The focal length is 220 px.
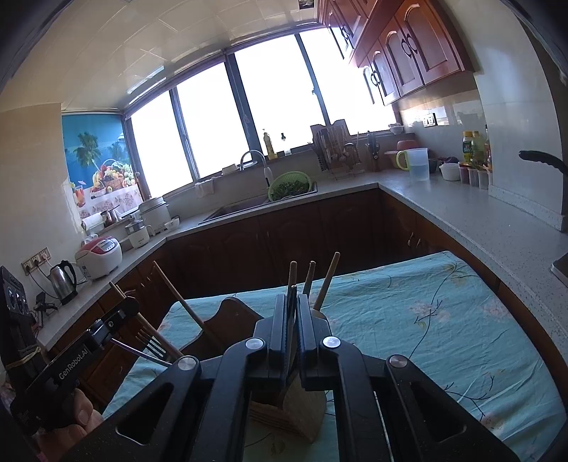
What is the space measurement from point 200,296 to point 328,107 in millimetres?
1820

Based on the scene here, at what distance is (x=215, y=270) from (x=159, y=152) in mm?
1433

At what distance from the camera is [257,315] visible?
0.640 ft

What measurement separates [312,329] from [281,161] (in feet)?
5.399

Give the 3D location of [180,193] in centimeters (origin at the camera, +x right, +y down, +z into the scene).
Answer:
(-97.5, -45.4, 178.5)

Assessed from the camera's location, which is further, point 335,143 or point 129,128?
point 129,128

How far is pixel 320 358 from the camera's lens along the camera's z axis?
0.244 ft

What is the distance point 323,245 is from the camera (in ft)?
4.133

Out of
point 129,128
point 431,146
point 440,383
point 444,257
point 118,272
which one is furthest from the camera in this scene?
point 129,128

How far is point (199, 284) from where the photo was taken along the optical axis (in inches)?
57.46

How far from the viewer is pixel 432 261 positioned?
43.0cm

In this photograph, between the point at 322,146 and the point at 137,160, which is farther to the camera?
the point at 137,160

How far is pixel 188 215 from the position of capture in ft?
6.050

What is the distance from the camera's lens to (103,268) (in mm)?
891

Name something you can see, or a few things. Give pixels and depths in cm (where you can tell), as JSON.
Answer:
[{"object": "thin dark utensil handle", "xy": [293, 306]}, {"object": "fork", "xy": [151, 347]}, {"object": "wooden holder", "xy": [295, 409], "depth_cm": 14.9}]

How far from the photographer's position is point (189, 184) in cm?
187.7

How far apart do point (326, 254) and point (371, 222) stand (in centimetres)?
32.6

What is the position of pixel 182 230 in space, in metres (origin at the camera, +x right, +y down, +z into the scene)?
(-0.724, -0.094, 1.374)
